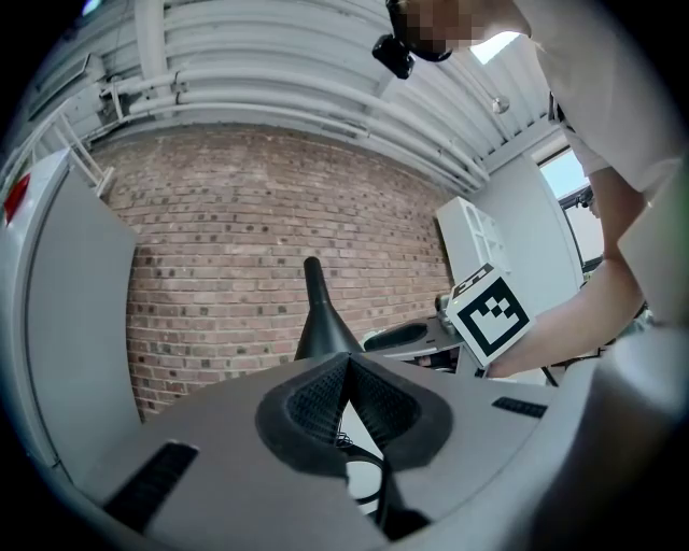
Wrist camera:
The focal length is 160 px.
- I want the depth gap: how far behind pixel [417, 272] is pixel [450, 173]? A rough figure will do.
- 514mm
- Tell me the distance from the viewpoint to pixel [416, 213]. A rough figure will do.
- 1313mm
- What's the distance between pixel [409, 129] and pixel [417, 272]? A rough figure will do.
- 1335mm
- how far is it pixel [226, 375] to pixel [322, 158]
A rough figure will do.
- 1452mm
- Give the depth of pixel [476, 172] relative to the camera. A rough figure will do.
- 1574mm
